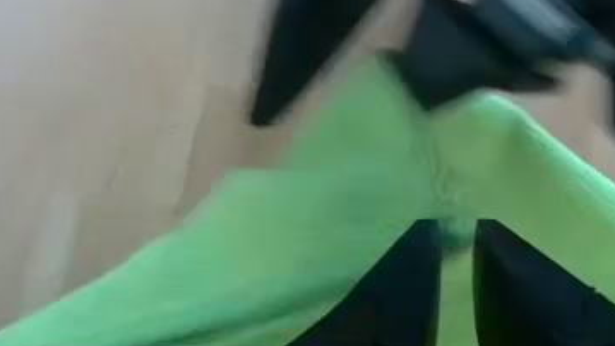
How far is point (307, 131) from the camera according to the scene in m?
0.24

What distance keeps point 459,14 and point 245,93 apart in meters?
0.12

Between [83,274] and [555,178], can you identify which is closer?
[83,274]

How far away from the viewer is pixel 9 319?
21.7 centimetres

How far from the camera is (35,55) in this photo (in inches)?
8.96

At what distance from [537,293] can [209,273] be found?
17.2 cm

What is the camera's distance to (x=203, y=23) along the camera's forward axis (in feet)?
0.78

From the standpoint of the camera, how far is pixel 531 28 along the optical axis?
0.12 m

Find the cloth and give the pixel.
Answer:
(454, 264)

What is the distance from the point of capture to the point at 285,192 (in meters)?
0.23

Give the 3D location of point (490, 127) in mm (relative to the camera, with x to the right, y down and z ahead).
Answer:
(85, -21, 248)

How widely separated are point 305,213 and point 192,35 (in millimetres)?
87

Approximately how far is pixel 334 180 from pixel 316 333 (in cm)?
17.5

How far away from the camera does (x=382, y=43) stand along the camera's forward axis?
0.822 feet

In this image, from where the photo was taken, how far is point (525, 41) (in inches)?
4.75

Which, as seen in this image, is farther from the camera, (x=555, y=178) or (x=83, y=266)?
(x=555, y=178)

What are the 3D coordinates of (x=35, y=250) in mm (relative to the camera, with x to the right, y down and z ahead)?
(-96, 28, 221)
